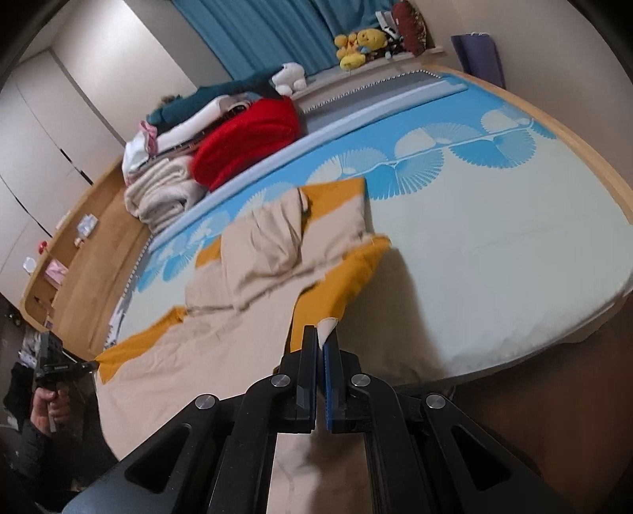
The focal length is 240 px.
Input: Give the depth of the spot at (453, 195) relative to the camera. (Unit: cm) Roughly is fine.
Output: 44 centimetres
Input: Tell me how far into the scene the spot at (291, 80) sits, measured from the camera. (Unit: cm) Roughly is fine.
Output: 119 centimetres
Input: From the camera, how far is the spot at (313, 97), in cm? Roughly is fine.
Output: 124 centimetres
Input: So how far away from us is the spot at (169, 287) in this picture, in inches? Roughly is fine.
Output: 33 inches
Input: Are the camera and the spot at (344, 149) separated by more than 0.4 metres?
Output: yep
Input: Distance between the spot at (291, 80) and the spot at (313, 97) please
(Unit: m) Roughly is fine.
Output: 0.19 metres
